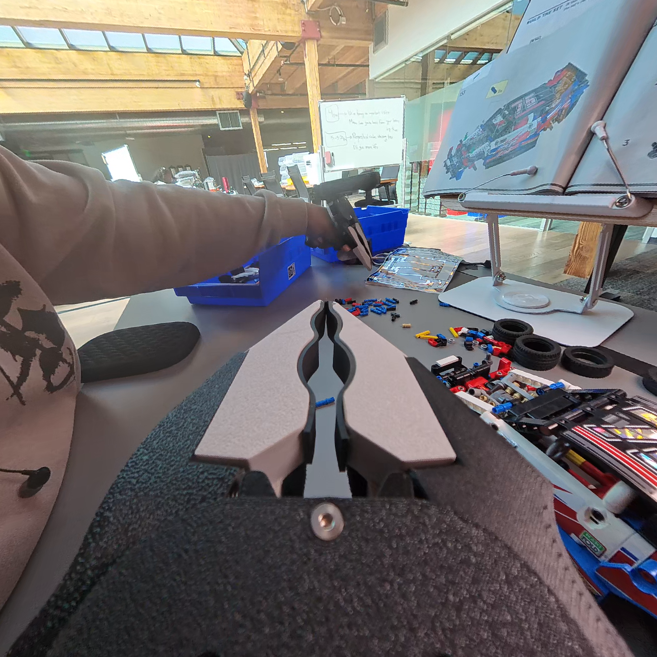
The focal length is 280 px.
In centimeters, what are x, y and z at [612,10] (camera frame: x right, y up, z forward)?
(29.3, 32.8, 28.4)

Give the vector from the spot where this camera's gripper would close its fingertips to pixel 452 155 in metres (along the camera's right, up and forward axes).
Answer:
(0.205, 0.271, 0.302)

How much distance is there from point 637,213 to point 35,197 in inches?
24.25

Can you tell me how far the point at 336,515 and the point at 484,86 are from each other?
0.596 metres

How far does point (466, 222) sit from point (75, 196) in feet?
16.263

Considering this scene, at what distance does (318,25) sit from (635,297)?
19.402ft

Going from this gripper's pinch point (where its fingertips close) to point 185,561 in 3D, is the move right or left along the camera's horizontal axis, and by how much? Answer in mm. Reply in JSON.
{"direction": "left", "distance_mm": 23}

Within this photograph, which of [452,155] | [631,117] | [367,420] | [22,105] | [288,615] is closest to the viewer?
[288,615]

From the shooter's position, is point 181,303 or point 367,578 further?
point 181,303

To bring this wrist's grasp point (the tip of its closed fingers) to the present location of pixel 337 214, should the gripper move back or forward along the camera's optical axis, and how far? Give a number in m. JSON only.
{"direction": "forward", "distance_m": 0.372}

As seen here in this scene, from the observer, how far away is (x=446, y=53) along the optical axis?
14.300ft

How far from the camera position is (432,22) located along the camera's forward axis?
396.6cm

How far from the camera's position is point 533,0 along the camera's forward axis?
0.383 m

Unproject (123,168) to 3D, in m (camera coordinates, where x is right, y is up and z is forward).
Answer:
(-2.839, 2.213, 3.821)

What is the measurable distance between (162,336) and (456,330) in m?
0.451

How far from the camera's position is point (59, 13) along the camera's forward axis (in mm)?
3385

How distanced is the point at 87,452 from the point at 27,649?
314 mm

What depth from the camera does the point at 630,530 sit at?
0.135 m

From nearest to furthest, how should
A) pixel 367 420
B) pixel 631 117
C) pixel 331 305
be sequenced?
pixel 367 420 < pixel 331 305 < pixel 631 117

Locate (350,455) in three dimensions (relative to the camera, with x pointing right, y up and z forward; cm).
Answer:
(0.6, -3.5, 7.6)

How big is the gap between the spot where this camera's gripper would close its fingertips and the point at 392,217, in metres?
0.726

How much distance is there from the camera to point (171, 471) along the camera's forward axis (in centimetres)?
6.1

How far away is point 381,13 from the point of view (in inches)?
184.09

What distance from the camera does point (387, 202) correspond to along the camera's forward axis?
3888 mm

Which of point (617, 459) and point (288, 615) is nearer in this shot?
point (288, 615)

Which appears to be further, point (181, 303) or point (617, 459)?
point (181, 303)

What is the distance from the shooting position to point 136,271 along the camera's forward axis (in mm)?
370
